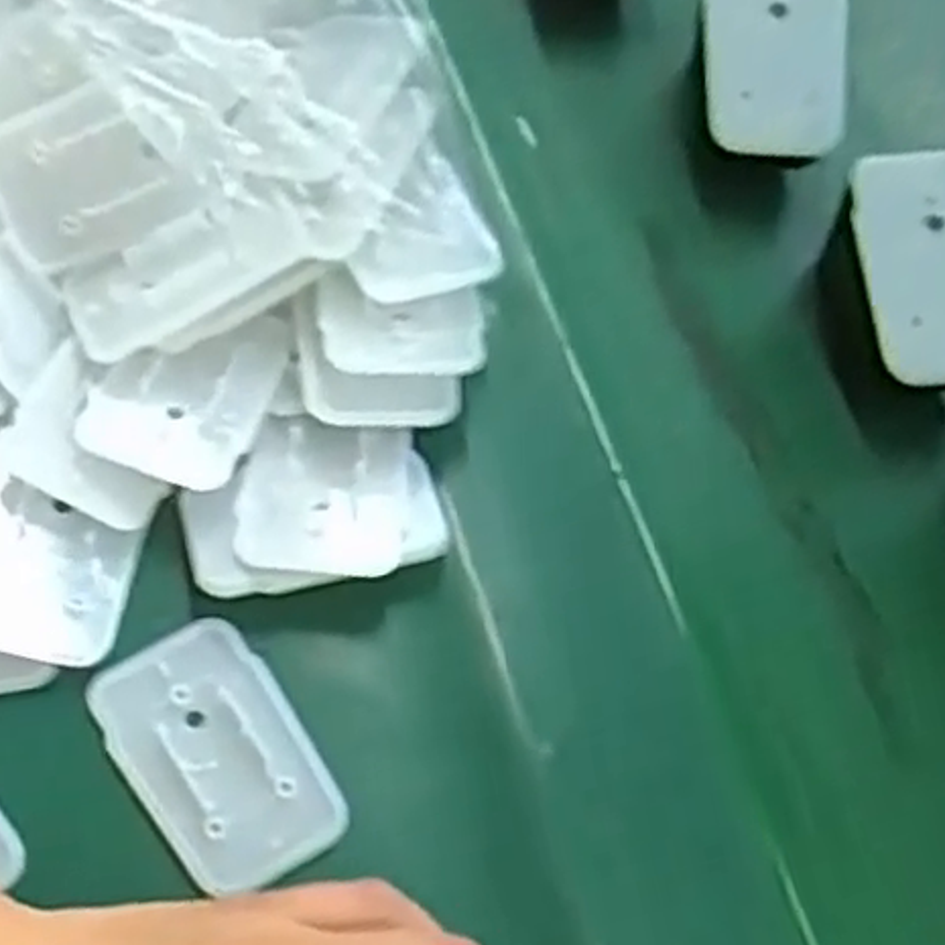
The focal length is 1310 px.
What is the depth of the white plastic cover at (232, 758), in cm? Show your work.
Edge pixels: (149, 646), (287, 876)
Physical size ≈ 6.9 cm
Size in pixels = √((287 - 149)² + (876 - 646)²) = 268 px
Depth = focal length × physical size / size in pixels = 1310 × 6.9 / 268 = 33.7 cm
